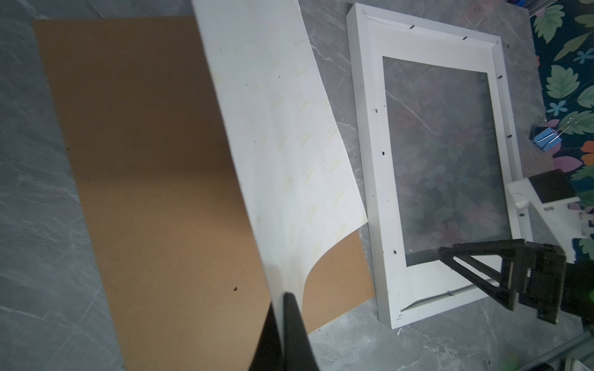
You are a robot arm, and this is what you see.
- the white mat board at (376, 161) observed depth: 29.4 cm
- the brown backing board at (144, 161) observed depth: 23.1 cm
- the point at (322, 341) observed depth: 6.6 cm
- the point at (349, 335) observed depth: 28.4 cm
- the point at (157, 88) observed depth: 24.1 cm
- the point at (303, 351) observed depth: 6.2 cm
